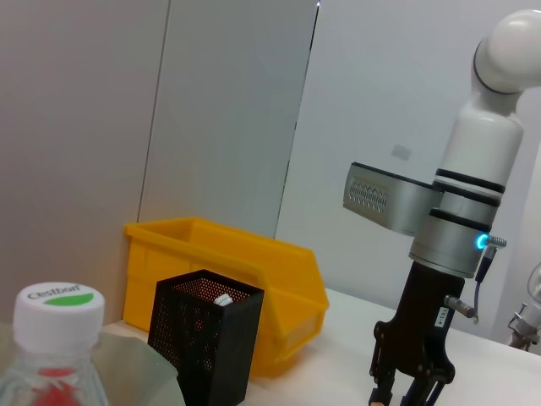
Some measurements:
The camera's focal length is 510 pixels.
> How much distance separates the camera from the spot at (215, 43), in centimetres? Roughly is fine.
about 67 centimetres
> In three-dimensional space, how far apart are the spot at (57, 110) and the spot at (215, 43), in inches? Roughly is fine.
about 10 inches
